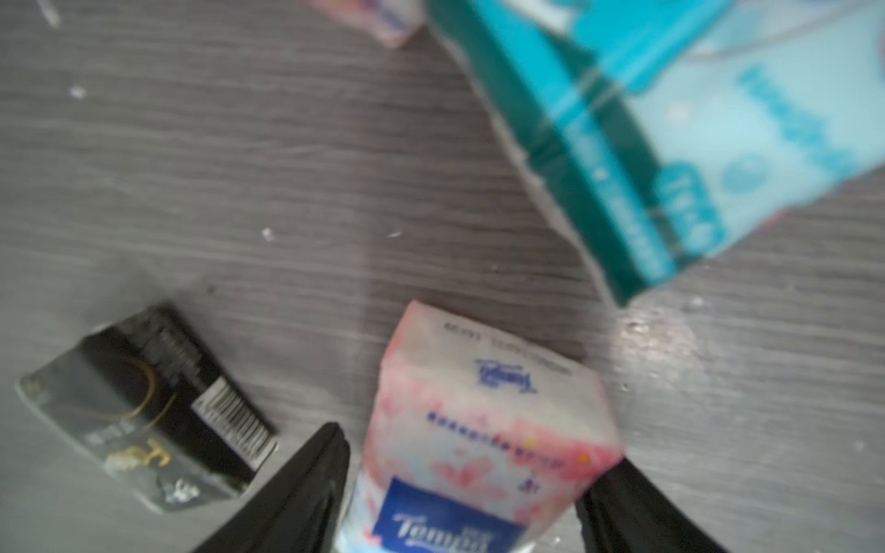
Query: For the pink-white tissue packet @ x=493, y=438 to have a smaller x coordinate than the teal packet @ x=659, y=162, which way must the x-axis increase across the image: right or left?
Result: Right
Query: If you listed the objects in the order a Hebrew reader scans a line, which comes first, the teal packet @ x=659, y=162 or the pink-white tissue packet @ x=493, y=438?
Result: The teal packet
